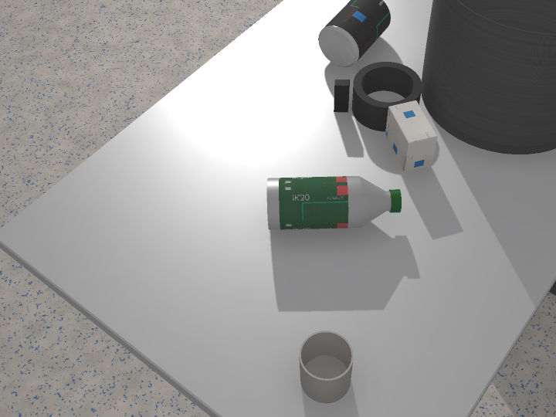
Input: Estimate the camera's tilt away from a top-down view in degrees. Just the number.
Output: 38
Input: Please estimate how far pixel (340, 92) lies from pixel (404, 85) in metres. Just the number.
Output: 0.10
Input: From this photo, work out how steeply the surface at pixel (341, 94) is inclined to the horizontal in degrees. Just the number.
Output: 90
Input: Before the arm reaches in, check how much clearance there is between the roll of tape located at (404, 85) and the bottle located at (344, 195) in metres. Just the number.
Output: 0.13
